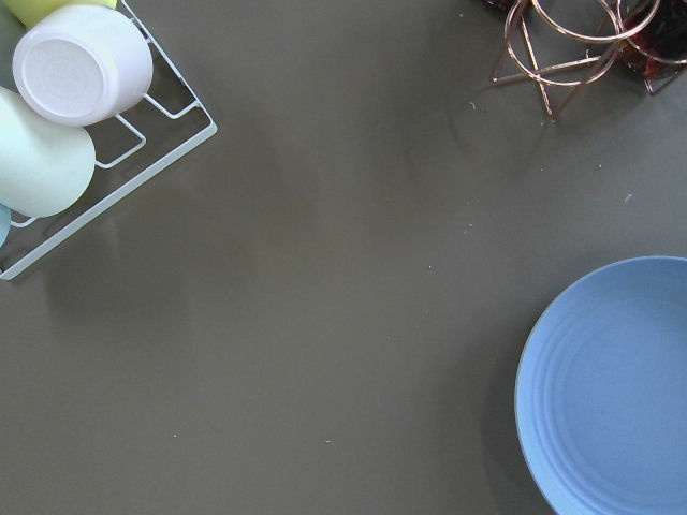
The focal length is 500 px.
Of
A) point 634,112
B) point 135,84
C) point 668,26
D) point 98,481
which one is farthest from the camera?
point 634,112

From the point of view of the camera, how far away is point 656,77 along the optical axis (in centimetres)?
42.0

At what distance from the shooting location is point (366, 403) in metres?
0.400

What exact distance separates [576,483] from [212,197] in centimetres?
37.0

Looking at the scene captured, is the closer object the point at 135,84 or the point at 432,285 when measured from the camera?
the point at 135,84

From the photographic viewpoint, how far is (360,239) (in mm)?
421

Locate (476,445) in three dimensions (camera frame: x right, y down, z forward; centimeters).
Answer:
(10.4, 14.6, 39.2)

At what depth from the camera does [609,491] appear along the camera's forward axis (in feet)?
1.235

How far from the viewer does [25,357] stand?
41.9 cm

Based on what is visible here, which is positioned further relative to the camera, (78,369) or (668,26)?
(78,369)

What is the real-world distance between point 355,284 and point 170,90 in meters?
0.241

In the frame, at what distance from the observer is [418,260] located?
41.6 cm

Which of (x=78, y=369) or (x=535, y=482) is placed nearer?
(x=535, y=482)

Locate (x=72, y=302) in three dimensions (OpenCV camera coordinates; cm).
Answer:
(-23.1, 3.5, 42.5)

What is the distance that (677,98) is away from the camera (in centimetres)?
42.6

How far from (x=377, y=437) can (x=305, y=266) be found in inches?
5.87

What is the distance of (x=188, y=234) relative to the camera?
1.407 feet

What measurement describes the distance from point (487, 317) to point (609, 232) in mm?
124

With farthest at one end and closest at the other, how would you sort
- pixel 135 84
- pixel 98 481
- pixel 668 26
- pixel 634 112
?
pixel 634 112 → pixel 98 481 → pixel 668 26 → pixel 135 84

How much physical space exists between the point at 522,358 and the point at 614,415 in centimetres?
9.1

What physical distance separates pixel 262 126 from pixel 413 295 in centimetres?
19.9

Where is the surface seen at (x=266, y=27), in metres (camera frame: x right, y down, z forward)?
(-0.070, -0.213, 0.455)

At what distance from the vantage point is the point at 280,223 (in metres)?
0.426
